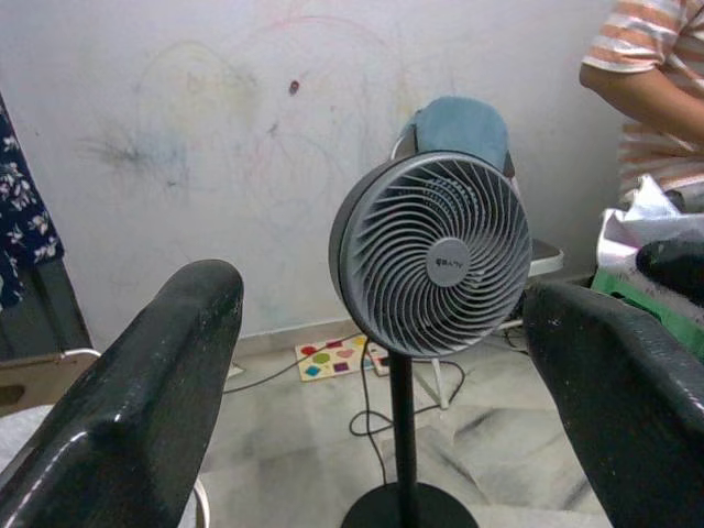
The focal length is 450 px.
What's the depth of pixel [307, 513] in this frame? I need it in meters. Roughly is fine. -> The distance from the camera to pixel [307, 513] is 0.94 m.
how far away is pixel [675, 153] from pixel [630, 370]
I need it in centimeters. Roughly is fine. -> Between pixel [630, 370] and pixel [675, 153], the distance is 101 cm.
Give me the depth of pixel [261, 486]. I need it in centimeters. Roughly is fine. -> The distance between the lens and pixel [261, 486] is 100 cm.
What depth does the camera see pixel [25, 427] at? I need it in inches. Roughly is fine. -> Measured from the camera, pixel [25, 427] is 10 in away.
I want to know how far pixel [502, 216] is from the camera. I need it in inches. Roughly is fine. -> The z-distance from the camera to pixel [502, 216] is 22 in.
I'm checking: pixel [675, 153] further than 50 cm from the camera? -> yes
